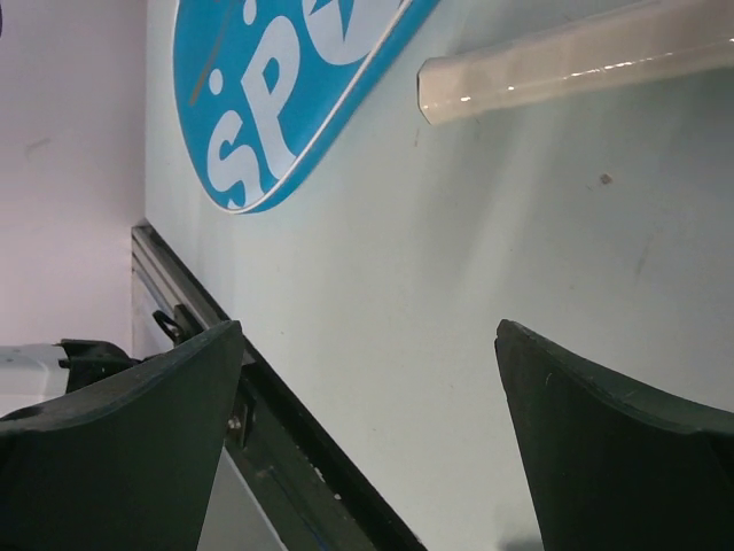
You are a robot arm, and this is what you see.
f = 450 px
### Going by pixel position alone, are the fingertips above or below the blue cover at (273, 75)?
Below.

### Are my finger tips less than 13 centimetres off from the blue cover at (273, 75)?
No.

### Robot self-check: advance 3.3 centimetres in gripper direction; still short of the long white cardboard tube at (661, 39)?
Yes.

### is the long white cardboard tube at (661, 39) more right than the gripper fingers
Yes.

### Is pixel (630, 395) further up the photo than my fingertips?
No.

